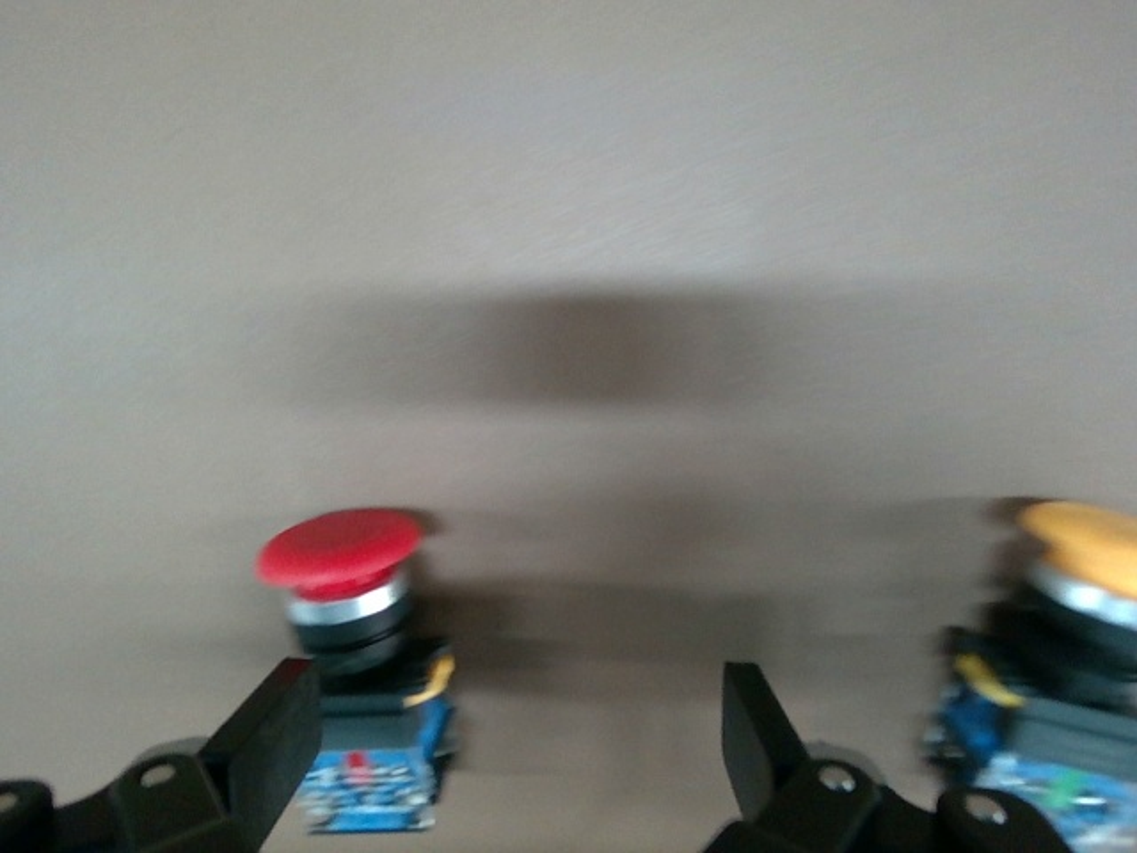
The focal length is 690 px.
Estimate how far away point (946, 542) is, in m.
0.18
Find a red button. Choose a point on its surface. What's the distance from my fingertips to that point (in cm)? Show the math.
Where the fingertips would meet: at (527, 679), depth ~ 16.4 cm
Red button: at (341, 560), depth ~ 16.3 cm
Forward = object depth - fingertip depth = 16.3 - 16.4 = -0.1 cm
Right of the fingertips ~ -4.4 cm
Down from the fingertips ~ -2.8 cm
Straight-line distance = sqrt(forward**2 + right**2 + down**2) = sqrt((-0.1)**2 + (-4.4)**2 + (-2.8)**2) = 5.2 cm
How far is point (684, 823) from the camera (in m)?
0.20
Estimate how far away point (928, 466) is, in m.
0.17
